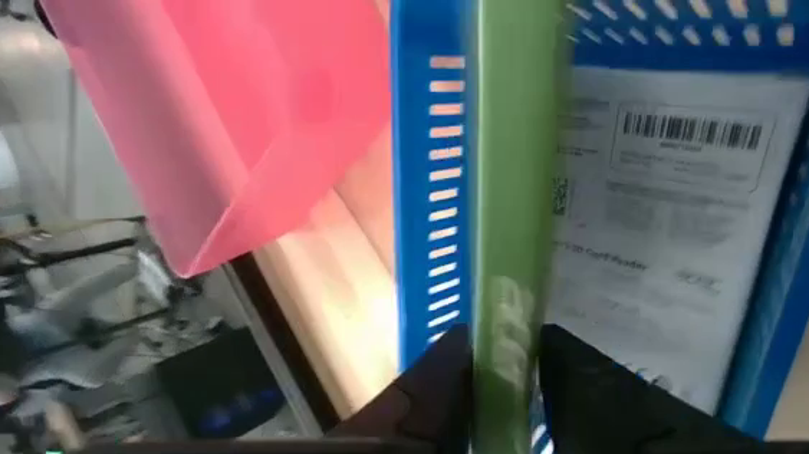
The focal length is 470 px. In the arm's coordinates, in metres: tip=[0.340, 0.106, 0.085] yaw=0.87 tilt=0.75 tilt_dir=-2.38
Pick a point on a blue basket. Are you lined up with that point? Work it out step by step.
Blue basket: at (431, 187)
Spot straight below the gripper: (631, 278)
Error right in the image ≈ -0.050 m
Error up in the image ≈ 0.031 m
Image right, in the arm's axes = (cos(yaw), sin(yaw)) = (cos(0.87), sin(0.87)) = (0.645, 0.764)
Image up, in the arm's axes = (-sin(yaw), cos(yaw)) = (-0.764, 0.645)
Move = error right · image right + error up · image up = -0.050 · (0.645, 0.764) + 0.031 · (-0.764, 0.645) = (-0.056, -0.018) m
New position = tip + move = (0.340, 0.106) + (-0.056, -0.018) = (0.284, 0.088) m
Length of the move = √((-0.056)² + (-0.018)²) = 0.059 m
Lined up (within 0.02 m)? 0.059 ≥ 0.02, so no
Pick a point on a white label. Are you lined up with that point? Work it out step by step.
White label: at (661, 216)
Spot straight below the gripper: (631, 278)
Error right in the image ≈ 0.008 m
Error up in the image ≈ 0.022 m
Image right, in the arm's axes = (cos(yaw), sin(yaw)) = (cos(0.87), sin(0.87)) = (0.645, 0.764)
Image up, in the arm's axes = (-sin(yaw), cos(yaw)) = (-0.764, 0.645)
Move = error right · image right + error up · image up = 0.008 · (0.645, 0.764) + 0.022 · (-0.764, 0.645) = (-0.012, 0.020) m
New position = tip + move = (0.340, 0.106) + (-0.012, 0.020) = (0.328, 0.126) m
Length of the move = √((-0.012)² + 0.020²) = 0.023 m
Lined up (within 0.02 m)? 0.023 ≥ 0.02, so no
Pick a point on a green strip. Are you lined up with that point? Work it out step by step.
Green strip: at (507, 216)
Spot straight below the gripper: (631, 278)
Error right in the image ≈ 0.016 m (measured parallel to the ground, though from here the point appears left of the landing spot)
Error up in the image ≈ 0.036 m
Image right, in the arm's axes = (cos(yaw), sin(yaw)) = (cos(0.87), sin(0.87)) = (0.645, 0.764)
Image up, in the arm's axes = (-sin(yaw), cos(yaw)) = (-0.764, 0.645)
Move = error right · image right + error up · image up = 0.016 · (0.645, 0.764) + 0.036 · (-0.764, 0.645) = (-0.017, 0.035) m
New position = tip + move = (0.340, 0.106) + (-0.017, 0.035) = (0.323, 0.141) m
Length of the move = √((-0.017)² + 0.035²) = 0.039 m
Lined up (within 0.02 m)? 0.039 ≥ 0.02, so no
